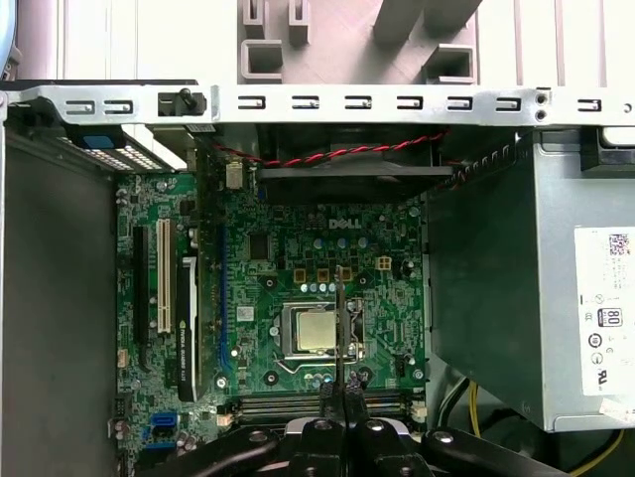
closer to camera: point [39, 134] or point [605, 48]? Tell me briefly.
Point [39, 134], by the look of it.
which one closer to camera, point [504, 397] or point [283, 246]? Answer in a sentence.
Point [504, 397] is closer to the camera.
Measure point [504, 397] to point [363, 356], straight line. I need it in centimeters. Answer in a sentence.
It's about 11.9 cm.
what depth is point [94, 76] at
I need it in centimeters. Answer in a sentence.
The depth is 32.3 cm.
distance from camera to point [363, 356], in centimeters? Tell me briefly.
Around 31.2 cm.
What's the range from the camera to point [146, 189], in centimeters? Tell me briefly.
Roughly 31.0 cm.
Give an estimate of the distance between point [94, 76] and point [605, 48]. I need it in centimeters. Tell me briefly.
Just about 44.8 cm.
